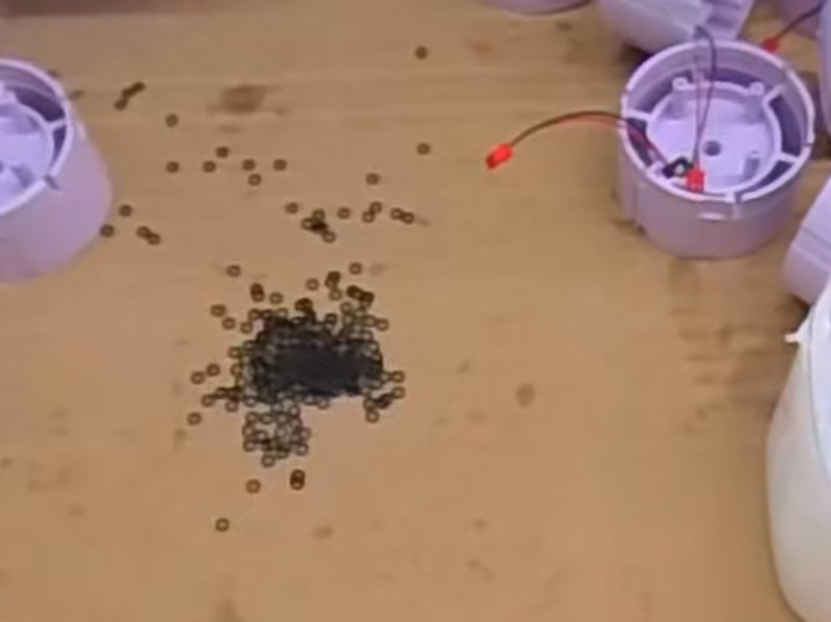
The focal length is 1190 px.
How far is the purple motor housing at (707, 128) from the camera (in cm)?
29.2
